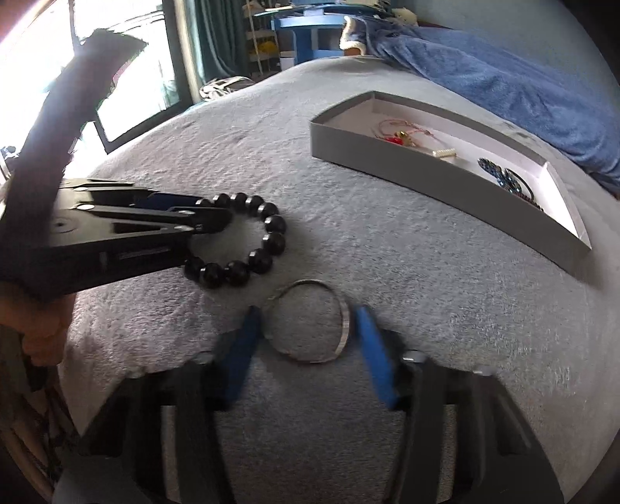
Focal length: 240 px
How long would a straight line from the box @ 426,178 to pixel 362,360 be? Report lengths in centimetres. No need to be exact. 14 cm
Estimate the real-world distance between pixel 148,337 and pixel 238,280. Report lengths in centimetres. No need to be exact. 6 cm
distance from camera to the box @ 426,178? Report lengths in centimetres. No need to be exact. 16 cm
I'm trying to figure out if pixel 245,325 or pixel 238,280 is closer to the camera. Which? pixel 245,325
